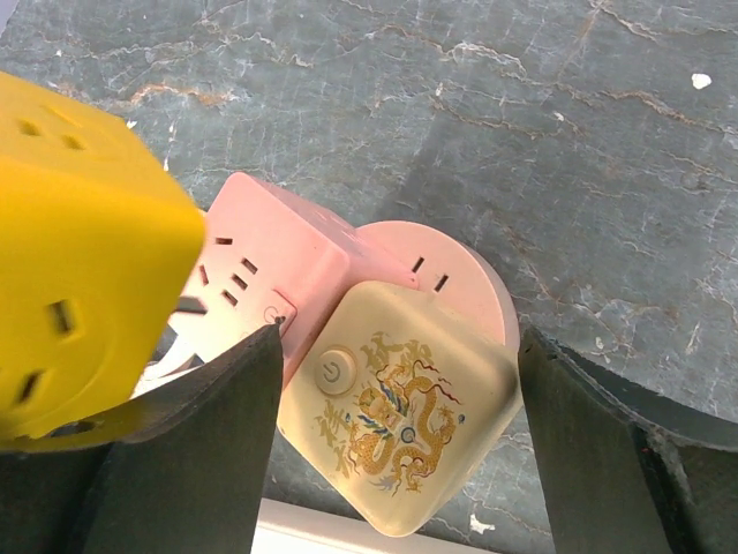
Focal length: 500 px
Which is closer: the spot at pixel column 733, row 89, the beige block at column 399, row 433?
beige block at column 399, row 433
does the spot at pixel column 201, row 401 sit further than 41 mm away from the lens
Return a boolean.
True
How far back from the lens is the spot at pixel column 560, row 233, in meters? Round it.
0.21
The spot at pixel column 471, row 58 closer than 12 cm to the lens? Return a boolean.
False
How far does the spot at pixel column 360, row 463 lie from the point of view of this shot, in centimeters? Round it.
14
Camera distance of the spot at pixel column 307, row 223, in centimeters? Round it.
16
